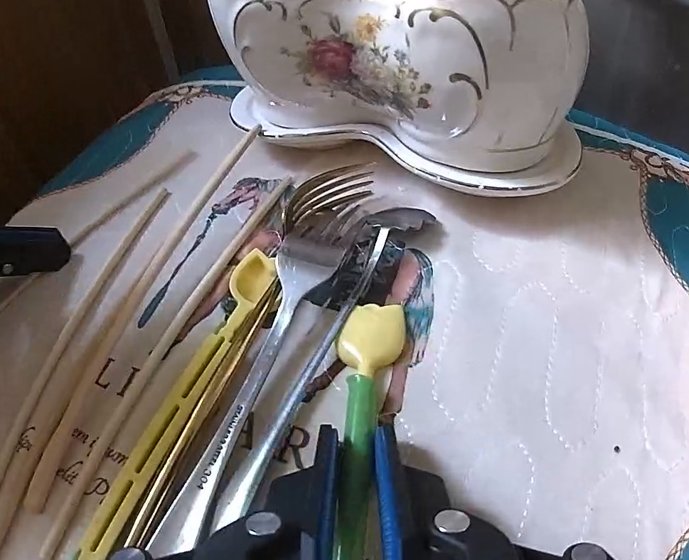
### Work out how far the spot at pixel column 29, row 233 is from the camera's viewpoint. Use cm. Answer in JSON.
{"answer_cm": 18.0}

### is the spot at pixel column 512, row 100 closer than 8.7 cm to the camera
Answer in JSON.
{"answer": false}

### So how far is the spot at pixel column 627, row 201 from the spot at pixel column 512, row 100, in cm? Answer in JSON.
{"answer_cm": 9.4}

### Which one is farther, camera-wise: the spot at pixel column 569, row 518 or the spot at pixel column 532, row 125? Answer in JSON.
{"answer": "spot at pixel column 532, row 125"}

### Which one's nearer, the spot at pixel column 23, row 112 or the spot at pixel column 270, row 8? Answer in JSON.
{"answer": "spot at pixel column 270, row 8"}

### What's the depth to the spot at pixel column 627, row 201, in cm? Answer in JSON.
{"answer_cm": 18.3}

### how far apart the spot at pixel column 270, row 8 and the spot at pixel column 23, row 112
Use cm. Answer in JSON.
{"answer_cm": 36.9}

